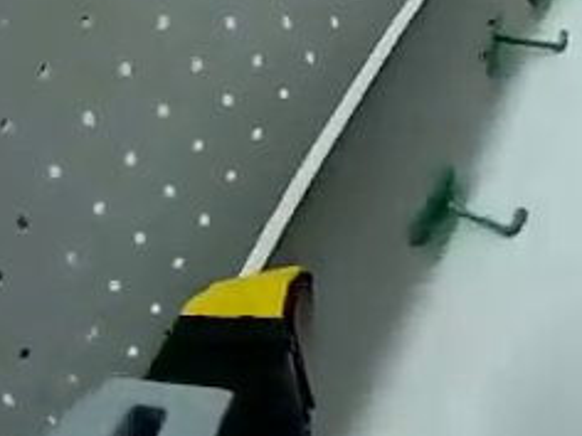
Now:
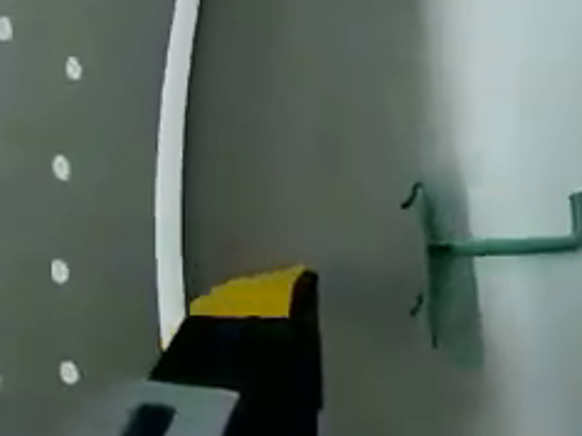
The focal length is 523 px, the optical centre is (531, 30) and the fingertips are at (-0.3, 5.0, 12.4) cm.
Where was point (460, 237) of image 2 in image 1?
[456, 204]
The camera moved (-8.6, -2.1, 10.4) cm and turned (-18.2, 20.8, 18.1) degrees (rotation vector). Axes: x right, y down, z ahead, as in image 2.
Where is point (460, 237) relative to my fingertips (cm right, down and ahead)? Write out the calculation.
Same point in image 1: (456, 204)
Lens distortion: noticeable, but triangulation still works here
Without the rotation = (456, 204) rotated by (18.2, -20.8, -18.1) degrees = (293, 88)
Disparity in x = 293 - 460 = -167 px
Pixels from centre = 293 - 531 = -238 px
Depth = (focal length * move right - pixels from centre * move ahead) / disparity = (523 * (-8.6) - (-238) * 10.4) / (-167) = (-4497.8 - (-2475.2)) / (-167) = -2022.6 / (-167) = 12.1 cm
Right of the camera: about -1.7 cm
Down from the camera: about 5.1 cm
Offset = (right, down, depth) - fingertips = (-1.7, 5.1, 12.1) - (-0.3, 5.0, 12.4) = (-1.4, 0.1, -0.3) cm
Is that point where the fingertips would close? yes
